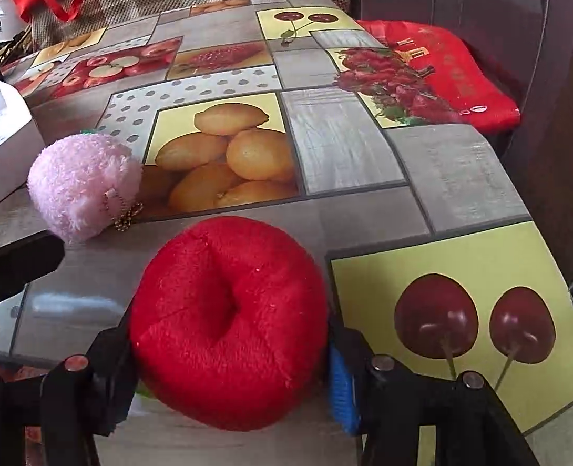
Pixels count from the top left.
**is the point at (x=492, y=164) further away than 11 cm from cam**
yes

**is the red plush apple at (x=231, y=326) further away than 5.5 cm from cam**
yes

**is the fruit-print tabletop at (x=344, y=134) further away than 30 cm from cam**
no

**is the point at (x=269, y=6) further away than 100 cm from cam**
no

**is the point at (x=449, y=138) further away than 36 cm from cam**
no

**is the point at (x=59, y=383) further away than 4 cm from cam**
yes

